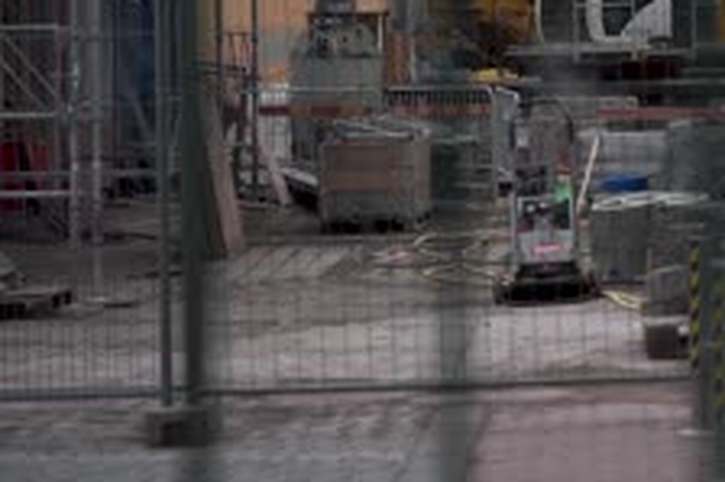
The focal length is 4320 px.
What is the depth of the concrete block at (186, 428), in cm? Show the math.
Endpoints: (141, 428), (221, 424)
Actual span ≈ 24.4 cm
Apparent span = √((221 - 141)² + (428 - 424)²) = 80 px
Distance from the camera = focal length · actual span / apparent span = 4320 · 24.4 / 80 = 1317.6 cm
